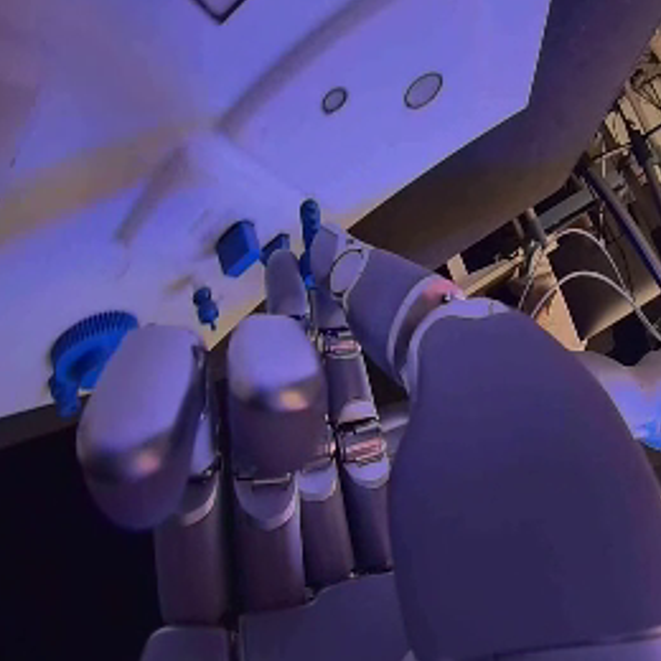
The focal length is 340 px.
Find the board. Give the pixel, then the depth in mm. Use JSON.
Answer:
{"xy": [197, 67], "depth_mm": 106}

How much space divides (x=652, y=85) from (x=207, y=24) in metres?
3.375

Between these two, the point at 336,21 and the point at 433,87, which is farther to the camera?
the point at 433,87

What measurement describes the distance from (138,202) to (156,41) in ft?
0.210

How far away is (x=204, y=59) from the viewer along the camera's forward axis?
105 mm

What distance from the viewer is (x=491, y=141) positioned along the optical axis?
0.267 m

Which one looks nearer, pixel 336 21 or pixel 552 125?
pixel 336 21

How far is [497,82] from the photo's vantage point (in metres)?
0.185

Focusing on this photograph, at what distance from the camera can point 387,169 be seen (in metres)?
0.225

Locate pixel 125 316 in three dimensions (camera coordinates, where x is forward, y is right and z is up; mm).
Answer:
(200, -128, 9)

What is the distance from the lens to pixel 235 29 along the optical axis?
10.0cm

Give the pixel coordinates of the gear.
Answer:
(85, 364)

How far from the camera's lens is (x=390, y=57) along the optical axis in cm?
13.3

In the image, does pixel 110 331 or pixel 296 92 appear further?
pixel 110 331

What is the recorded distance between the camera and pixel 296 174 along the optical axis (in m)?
0.181

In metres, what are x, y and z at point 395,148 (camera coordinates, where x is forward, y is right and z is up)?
(0.206, 0.038, 0.093)

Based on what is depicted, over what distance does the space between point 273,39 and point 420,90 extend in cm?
8.6

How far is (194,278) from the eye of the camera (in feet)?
0.698

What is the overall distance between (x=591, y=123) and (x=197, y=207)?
0.431 meters
